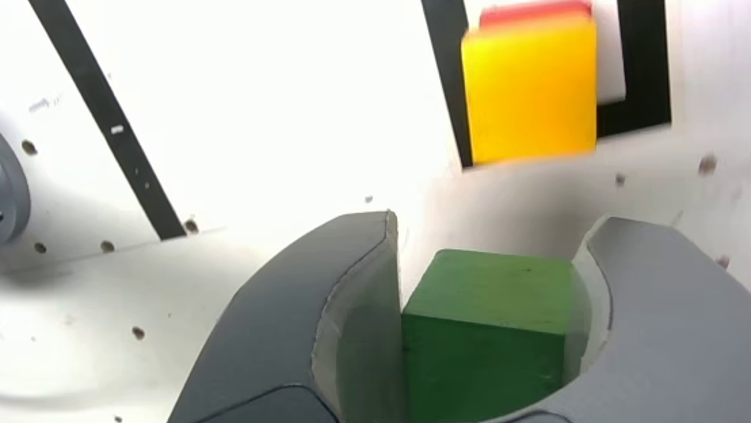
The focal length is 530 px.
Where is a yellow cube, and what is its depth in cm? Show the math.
Pixel: (529, 71)
Edges: (527, 23), (540, 157)
Size in the image = sqrt((540 - 527)^2 + (157 - 23)^2) = 135 px
Actual size: about 4.2 cm
Distance from the camera = focal length * actual size / size in the image = 530 * 4.2 / 135 = 16.5 cm
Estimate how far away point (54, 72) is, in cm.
28.0
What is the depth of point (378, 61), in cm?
24.8
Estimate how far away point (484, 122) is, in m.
0.175
